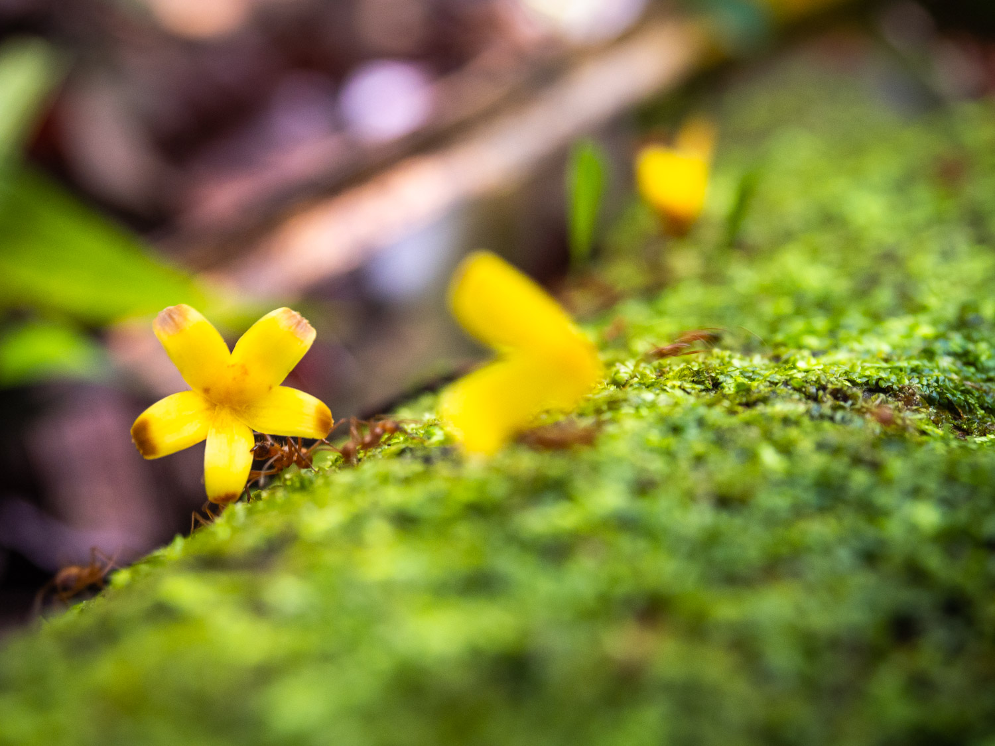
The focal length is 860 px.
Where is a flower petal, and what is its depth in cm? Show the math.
Pixel: (515, 396)
Endpoints: (447, 424), (598, 360)
Size in the image = sqrt((598 - 447)^2 + (424 - 360)^2) = 164 px
Real size: about 1.1 cm
Distance = focal length * real size / size in the image = 860 * 1.1 / 164 = 5.8 cm
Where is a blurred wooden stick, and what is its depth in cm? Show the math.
Pixel: (464, 164)
Endpoints: (233, 288), (702, 33)
Size in the image = sqrt((702 - 233)^2 + (288 - 33)^2) = 534 px
Real size: about 8.3 cm
Distance = focal length * real size / size in the image = 860 * 8.3 / 534 = 13.4 cm
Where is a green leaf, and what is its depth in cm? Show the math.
Pixel: (584, 198)
Endpoints: (578, 268), (588, 140)
Size in the image = sqrt((588 - 578)^2 + (268 - 140)^2) = 128 px
Real size: about 1.3 cm
Distance = focal length * real size / size in the image = 860 * 1.3 / 128 = 8.7 cm
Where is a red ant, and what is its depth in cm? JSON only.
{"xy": [77, 578], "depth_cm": 6.5}
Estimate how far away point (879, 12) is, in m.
0.156
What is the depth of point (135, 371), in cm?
12.2
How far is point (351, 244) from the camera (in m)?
0.127
